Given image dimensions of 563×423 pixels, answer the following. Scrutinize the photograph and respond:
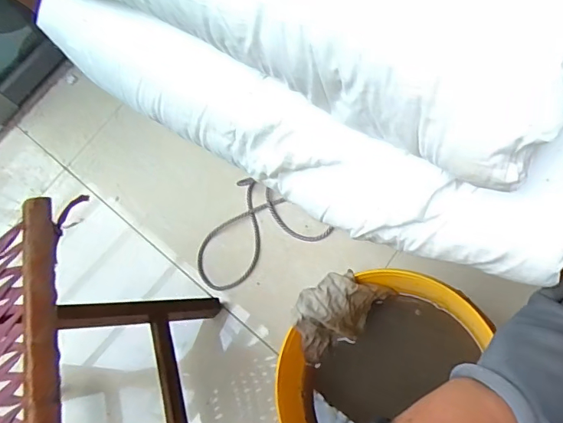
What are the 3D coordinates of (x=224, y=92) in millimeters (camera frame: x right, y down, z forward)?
(-51, -108, 414)

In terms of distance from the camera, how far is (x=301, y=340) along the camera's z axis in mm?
576

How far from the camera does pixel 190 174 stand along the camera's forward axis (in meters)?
1.042

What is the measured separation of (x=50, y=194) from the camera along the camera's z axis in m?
1.109

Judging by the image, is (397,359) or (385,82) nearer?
(385,82)

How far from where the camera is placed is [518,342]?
32.2 centimetres

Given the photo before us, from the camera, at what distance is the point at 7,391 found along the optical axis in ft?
1.452

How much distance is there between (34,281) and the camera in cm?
47.9

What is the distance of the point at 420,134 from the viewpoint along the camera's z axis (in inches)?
11.58

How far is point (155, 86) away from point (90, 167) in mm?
715

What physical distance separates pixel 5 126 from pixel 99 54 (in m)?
0.866

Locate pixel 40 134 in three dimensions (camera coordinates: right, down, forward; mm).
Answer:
(-597, -193, 1171)

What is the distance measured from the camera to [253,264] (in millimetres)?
879

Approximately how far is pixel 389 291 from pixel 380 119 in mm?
348

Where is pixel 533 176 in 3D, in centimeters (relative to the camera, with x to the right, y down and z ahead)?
(17.8, -2.5, 31.2)

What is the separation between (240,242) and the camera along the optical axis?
905mm

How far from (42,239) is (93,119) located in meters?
0.742

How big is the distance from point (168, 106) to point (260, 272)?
17.93 inches

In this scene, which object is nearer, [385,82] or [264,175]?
[385,82]

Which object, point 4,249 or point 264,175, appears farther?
point 4,249

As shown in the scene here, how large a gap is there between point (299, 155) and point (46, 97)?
104.1 cm

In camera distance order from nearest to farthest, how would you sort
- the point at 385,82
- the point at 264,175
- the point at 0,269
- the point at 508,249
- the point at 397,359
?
the point at 385,82
the point at 508,249
the point at 264,175
the point at 0,269
the point at 397,359

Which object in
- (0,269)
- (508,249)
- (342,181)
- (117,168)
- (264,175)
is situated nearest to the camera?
(508,249)
